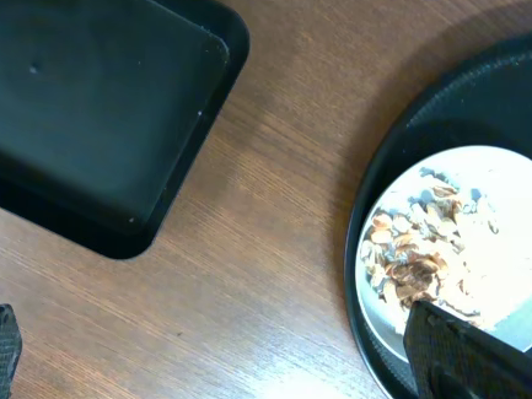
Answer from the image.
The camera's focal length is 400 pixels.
(1) Which way must the camera pan, right or left, for the black tray at 519,101 to arrive at the middle of the frame?
Options: right | left
Solution: right
(2) I want a half-size crop that excludes the part of the black tray at 519,101. Which half do I discard, left or right?
Options: right | left
Solution: right
